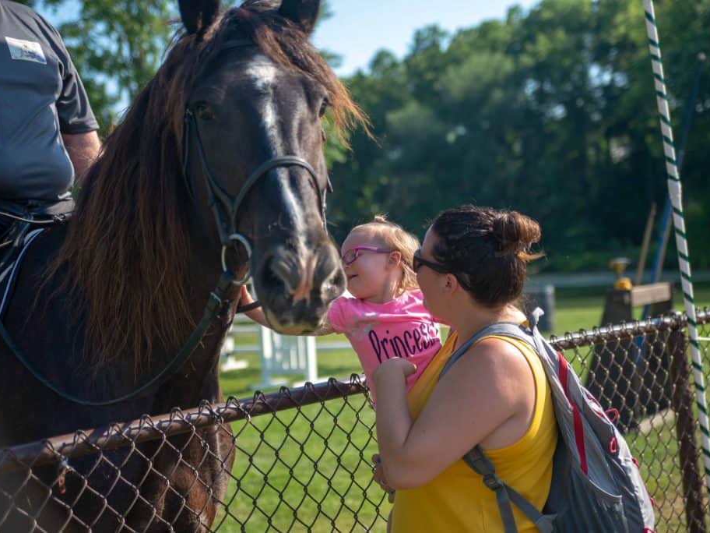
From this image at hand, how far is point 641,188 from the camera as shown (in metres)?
46.1

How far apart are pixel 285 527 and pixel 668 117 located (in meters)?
3.59

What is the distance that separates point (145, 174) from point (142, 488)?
98 cm

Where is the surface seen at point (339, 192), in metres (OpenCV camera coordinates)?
(-1.08, -5.32, 55.95)

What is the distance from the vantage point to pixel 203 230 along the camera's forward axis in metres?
2.41

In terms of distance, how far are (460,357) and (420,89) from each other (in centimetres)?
6762

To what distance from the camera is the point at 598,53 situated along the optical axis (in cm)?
5362

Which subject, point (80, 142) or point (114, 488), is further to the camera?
point (80, 142)

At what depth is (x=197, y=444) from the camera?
2.59 metres

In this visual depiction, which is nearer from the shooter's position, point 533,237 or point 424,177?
point 533,237

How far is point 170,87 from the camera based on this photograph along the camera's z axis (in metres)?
2.38

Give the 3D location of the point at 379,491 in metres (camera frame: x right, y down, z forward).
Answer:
(0.19, 1.70, 5.90)

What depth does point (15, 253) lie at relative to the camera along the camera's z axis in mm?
2818

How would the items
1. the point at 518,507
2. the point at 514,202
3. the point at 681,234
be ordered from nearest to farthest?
the point at 518,507 < the point at 681,234 < the point at 514,202

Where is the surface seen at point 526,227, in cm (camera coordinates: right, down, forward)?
(48, -11, 217)

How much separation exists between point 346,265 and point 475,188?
48.8m

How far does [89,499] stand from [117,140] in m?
1.13

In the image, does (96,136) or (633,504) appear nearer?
(633,504)

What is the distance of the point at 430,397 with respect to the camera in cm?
210

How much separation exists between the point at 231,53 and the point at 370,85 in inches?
2699

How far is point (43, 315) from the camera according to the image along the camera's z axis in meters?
2.57

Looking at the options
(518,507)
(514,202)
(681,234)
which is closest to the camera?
(518,507)

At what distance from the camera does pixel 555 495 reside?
85.6 inches
